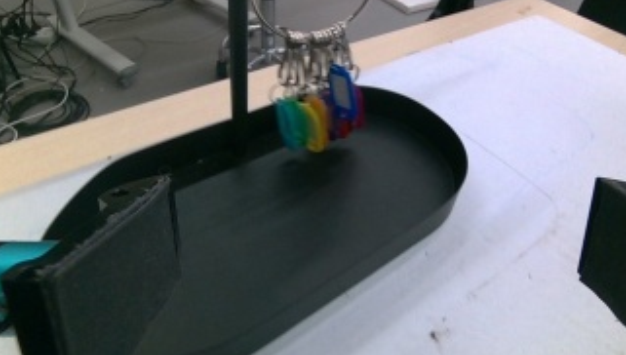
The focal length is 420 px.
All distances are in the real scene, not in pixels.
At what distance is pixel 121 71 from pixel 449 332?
1456mm

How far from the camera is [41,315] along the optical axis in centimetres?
5.5

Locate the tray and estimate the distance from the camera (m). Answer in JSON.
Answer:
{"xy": [451, 155], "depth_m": 0.344}

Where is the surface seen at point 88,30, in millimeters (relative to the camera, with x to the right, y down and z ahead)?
(-900, -594, 1738)

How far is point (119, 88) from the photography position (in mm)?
1474

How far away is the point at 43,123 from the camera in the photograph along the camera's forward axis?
1301mm

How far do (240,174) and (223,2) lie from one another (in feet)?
5.715

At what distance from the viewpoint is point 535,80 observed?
18.08 inches

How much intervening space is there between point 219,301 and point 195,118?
20.5 cm

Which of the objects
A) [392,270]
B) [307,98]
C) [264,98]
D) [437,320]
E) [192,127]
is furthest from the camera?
[264,98]

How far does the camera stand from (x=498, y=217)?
31.4 cm

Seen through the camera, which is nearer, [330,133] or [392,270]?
[392,270]

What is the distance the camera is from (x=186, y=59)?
1.634 meters

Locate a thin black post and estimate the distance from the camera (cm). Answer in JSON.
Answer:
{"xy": [238, 43], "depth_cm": 26.7}

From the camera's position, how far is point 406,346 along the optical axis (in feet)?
0.795

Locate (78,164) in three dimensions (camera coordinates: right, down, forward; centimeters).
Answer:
(-18.9, -1.0, 35.3)

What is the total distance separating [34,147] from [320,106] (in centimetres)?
24.7

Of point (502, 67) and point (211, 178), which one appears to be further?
point (502, 67)

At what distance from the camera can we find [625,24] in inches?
69.10
